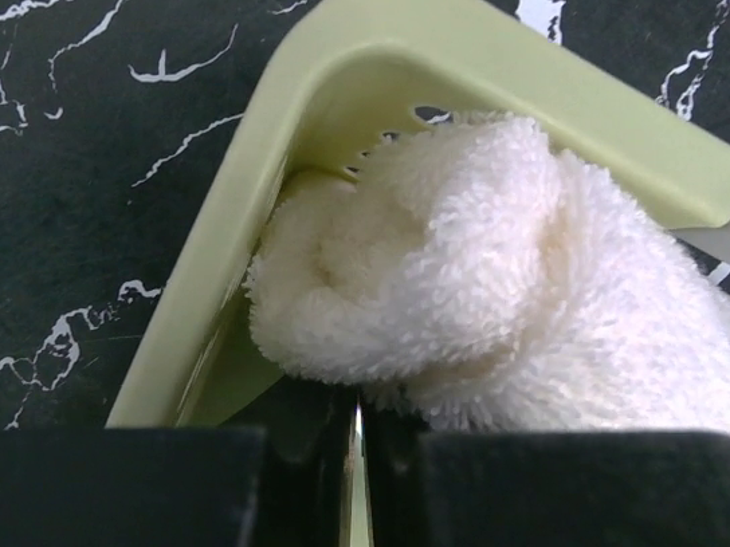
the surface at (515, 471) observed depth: 3.3 centimetres
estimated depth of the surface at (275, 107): 8.6 centimetres
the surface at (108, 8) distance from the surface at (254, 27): 3.3 centimetres
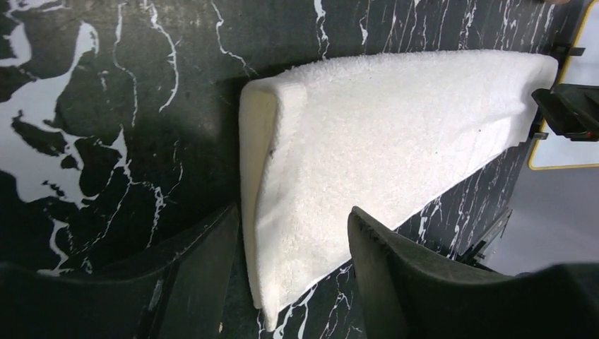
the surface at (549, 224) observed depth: 74.3 centimetres
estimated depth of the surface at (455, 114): 28.6 centimetres
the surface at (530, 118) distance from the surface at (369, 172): 46.6 centimetres
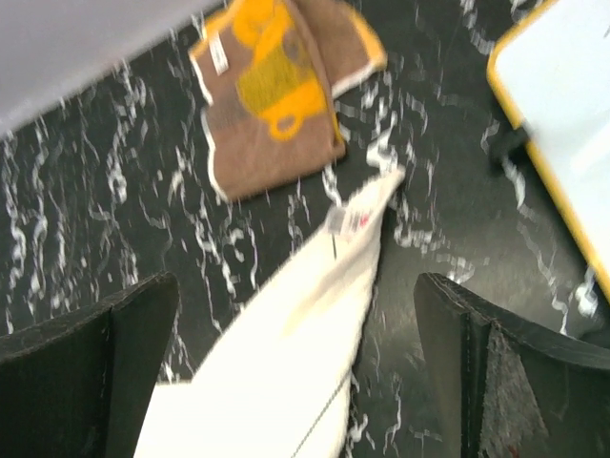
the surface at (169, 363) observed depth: 40.2 centimetres
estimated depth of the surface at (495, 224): 31.8 centimetres
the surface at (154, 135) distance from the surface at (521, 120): 39.1 centimetres
